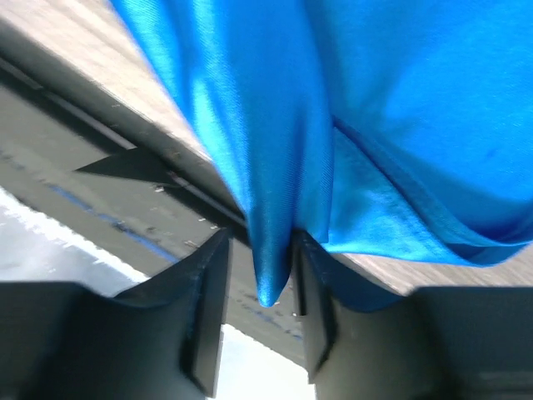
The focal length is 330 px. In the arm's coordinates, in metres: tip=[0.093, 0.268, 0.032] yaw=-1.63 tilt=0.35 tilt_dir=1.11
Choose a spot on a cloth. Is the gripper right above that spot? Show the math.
Cloth: pixel (365, 124)
Going straight down, the gripper lands at: (261, 238)
Gap right in the image ≈ 0.033 m
Gap up in the image ≈ 0.056 m
Image right, in the arm's axes = (cos(yaw), sin(yaw)) = (cos(-1.63), sin(-1.63)) = (-0.059, -0.998)
Image up, in the arm's axes = (-sin(yaw), cos(yaw)) = (0.998, -0.059)
Move = gap right * image right + gap up * image up = 0.033 * (-0.059, -0.998) + 0.056 * (0.998, -0.059) = (0.054, -0.036) m
Goal = tip + move = (0.093, 0.268) + (0.054, -0.036) = (0.147, 0.232) m
Length of the move = sqrt(0.054^2 + (-0.036)^2) = 0.065 m
Lined up (within 0.02 m)? 0.065 >= 0.02, so no
